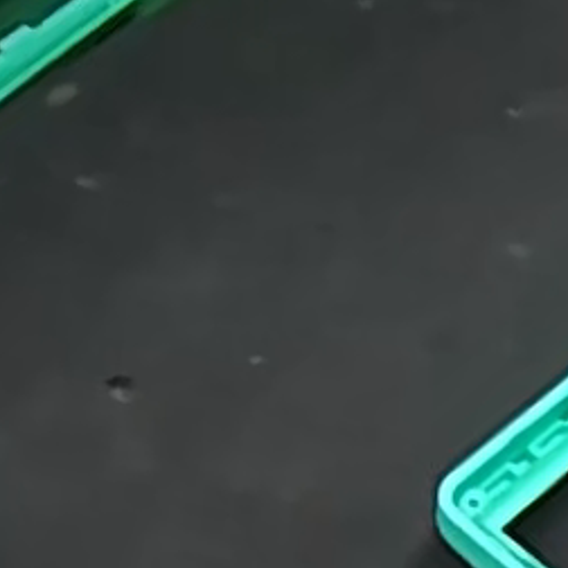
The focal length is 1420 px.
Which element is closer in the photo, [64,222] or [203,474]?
[203,474]

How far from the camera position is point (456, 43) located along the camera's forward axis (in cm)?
39.2

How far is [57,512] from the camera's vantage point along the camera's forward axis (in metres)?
0.286

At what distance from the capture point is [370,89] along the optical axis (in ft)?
1.247

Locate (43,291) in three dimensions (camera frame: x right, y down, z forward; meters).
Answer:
(-0.055, 0.002, 0.325)

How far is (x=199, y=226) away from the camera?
34.3 cm

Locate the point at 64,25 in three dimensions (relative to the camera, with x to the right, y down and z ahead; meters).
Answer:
(-0.067, -0.079, 0.429)

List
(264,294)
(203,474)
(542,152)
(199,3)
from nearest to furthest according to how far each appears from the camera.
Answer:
(203,474), (264,294), (542,152), (199,3)

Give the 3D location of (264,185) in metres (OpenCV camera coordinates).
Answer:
(-0.005, -0.024, 0.355)

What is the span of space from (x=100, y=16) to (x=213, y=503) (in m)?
0.199

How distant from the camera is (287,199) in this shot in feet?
1.152

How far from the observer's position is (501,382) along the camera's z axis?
308 millimetres

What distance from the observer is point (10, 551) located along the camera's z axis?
0.279m

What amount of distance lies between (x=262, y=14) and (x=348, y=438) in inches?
5.79

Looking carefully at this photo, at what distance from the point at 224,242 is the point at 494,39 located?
105 millimetres

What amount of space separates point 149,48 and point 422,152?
0.081 metres

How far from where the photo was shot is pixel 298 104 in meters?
0.376

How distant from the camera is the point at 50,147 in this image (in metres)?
0.355

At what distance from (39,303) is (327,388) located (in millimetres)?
69

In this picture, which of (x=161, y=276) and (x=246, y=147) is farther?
(x=246, y=147)

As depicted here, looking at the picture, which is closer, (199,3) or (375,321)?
(375,321)

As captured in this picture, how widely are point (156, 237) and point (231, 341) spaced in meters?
0.037

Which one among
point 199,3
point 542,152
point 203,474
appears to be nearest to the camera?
point 203,474
